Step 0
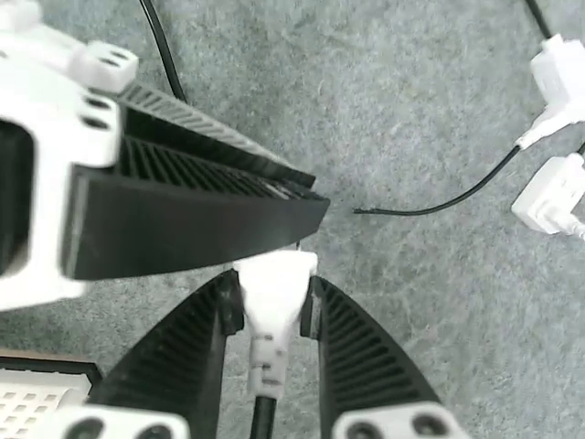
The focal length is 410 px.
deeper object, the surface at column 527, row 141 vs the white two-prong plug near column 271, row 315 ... The surface at column 527, row 141.
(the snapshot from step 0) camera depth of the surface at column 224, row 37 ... 25 cm.
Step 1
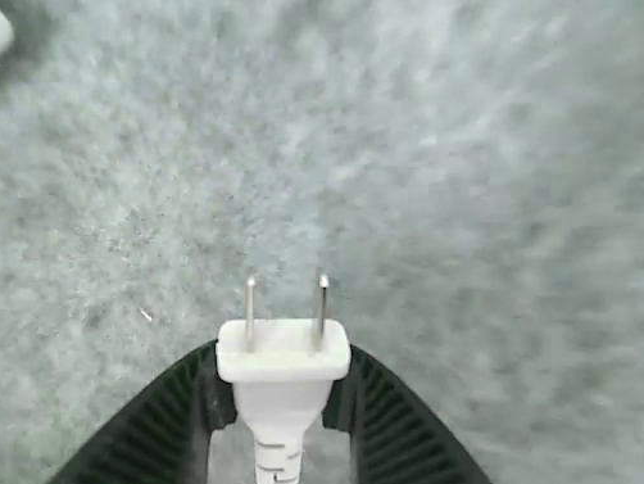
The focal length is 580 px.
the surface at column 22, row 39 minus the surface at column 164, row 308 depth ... -3 cm.
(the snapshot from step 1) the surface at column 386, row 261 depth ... 19 cm.
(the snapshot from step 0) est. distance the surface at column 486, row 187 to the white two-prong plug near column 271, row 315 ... 23 cm.
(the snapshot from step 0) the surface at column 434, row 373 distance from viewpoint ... 32 cm.
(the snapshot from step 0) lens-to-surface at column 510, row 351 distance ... 33 cm.
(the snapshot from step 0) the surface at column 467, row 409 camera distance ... 33 cm.
